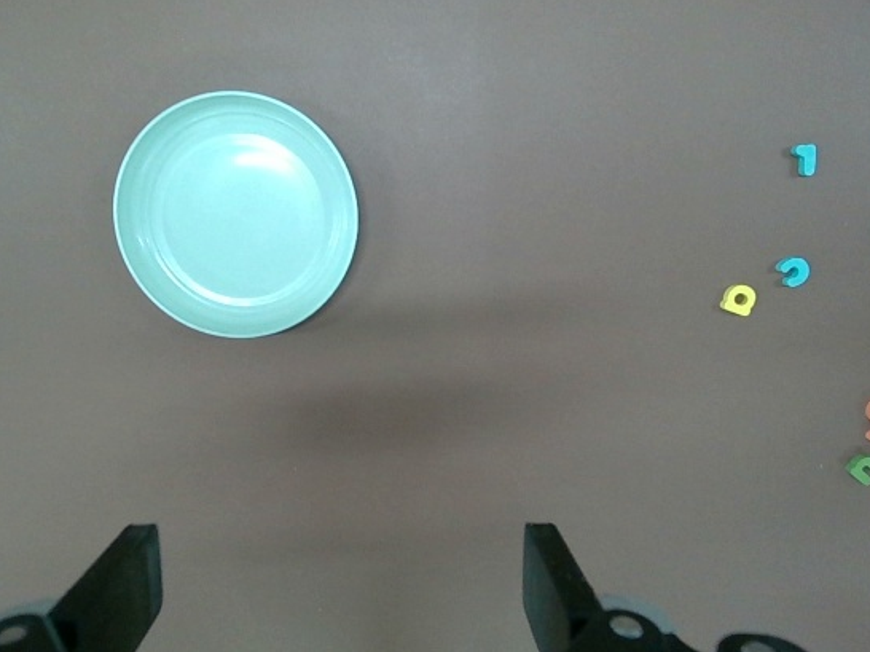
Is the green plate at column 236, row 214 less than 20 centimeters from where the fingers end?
no
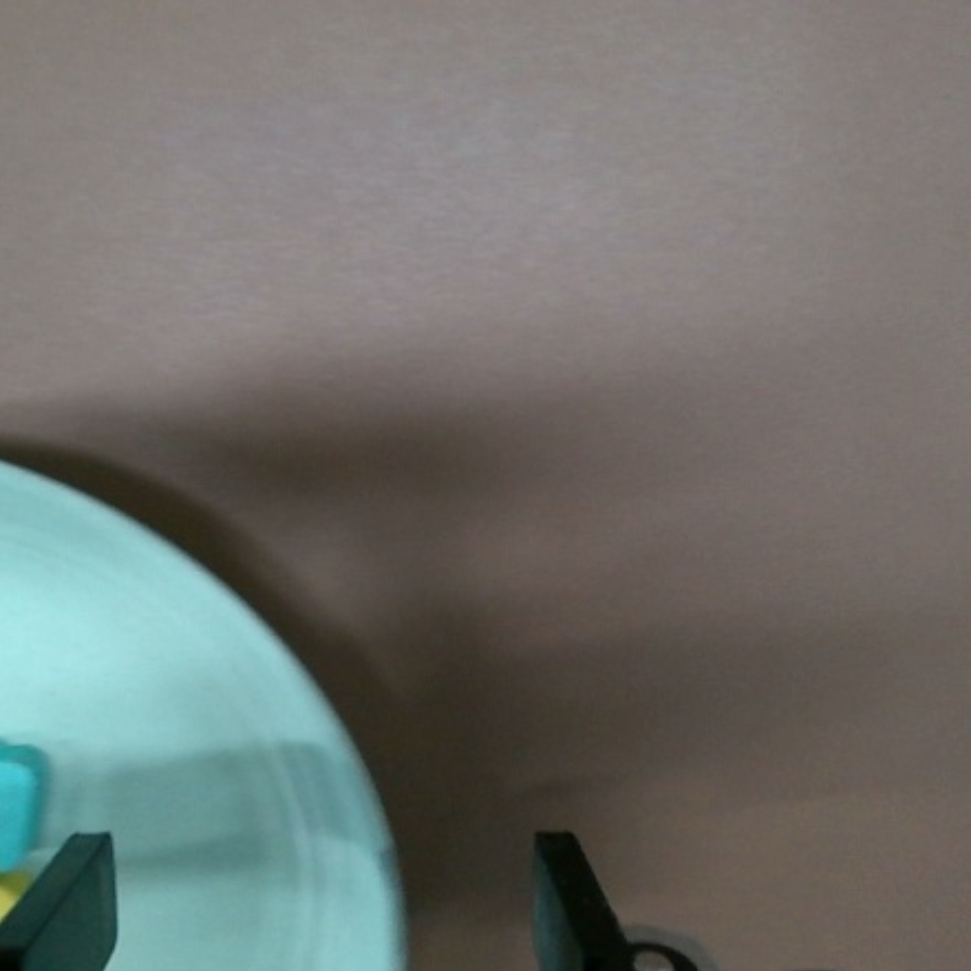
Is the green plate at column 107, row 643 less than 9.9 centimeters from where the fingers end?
yes
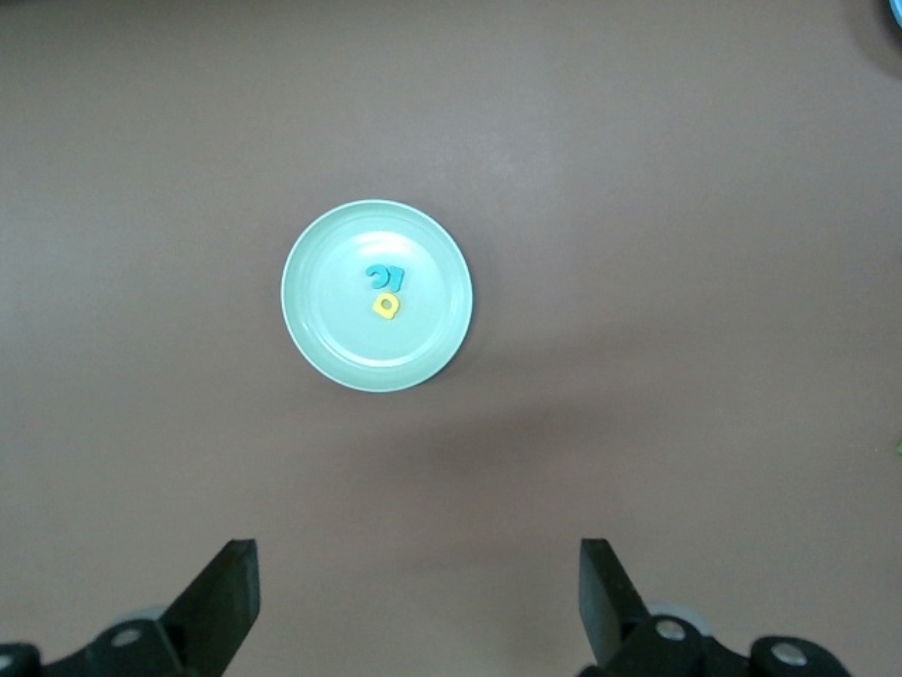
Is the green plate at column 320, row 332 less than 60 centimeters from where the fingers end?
yes
